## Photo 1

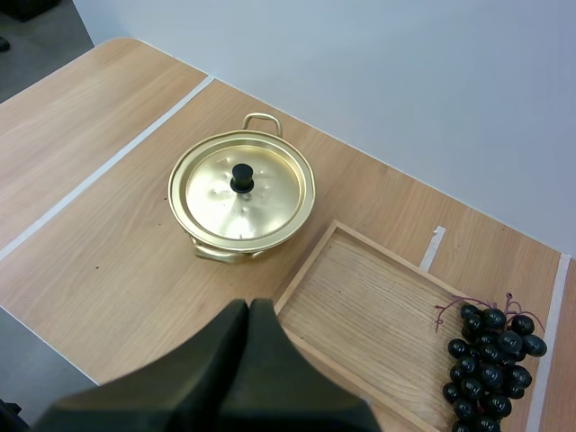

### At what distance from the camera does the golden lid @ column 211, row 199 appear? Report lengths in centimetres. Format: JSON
{"answer_cm": 39.2}

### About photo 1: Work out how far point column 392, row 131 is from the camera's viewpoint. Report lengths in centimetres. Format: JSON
{"answer_cm": 48.6}

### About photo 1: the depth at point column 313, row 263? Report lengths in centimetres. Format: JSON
{"answer_cm": 43.4}

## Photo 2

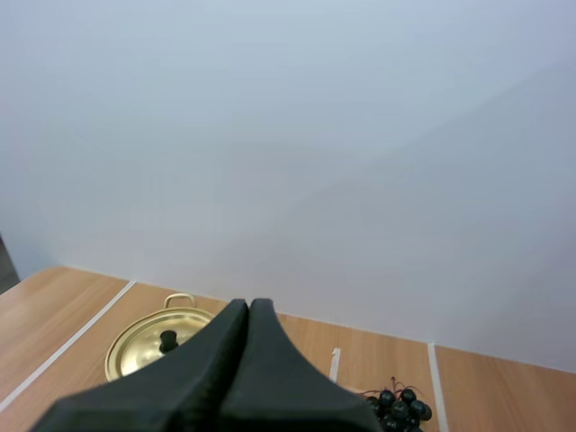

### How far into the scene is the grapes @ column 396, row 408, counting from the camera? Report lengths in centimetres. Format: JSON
{"answer_cm": 43.5}

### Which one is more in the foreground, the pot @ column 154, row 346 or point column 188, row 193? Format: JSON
{"answer": "pot @ column 154, row 346"}

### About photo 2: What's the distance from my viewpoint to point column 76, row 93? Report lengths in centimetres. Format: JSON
{"answer_cm": 57.7}

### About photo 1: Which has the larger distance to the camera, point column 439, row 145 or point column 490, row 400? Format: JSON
{"answer": "point column 439, row 145"}

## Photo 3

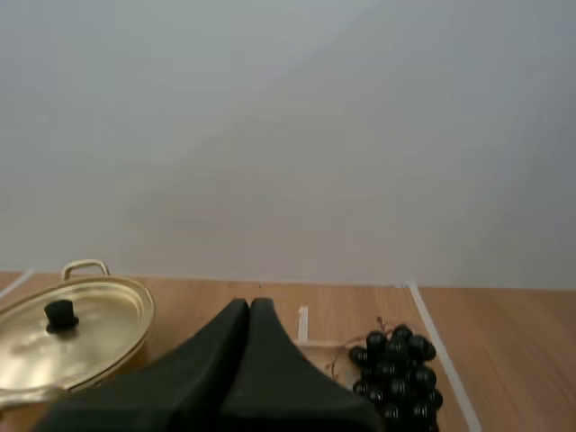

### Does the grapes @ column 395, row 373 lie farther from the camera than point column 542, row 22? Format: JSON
{"answer": false}

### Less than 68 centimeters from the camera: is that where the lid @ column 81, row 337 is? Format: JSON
{"answer": true}

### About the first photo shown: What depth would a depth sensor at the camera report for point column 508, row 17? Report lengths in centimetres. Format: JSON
{"answer_cm": 31.6}

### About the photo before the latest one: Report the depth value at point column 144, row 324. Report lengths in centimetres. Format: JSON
{"answer_cm": 52.0}

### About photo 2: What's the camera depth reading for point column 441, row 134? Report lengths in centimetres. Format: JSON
{"answer_cm": 46.6}

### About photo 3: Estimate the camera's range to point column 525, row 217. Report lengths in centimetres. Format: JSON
{"answer_cm": 47.5}

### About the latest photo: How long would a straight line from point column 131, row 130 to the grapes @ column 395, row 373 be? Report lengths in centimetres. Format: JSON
{"answer_cm": 42.0}

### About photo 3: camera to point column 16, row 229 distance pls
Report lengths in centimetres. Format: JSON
{"answer_cm": 53.2}

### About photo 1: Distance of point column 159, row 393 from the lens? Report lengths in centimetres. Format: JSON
{"answer_cm": 5.4}

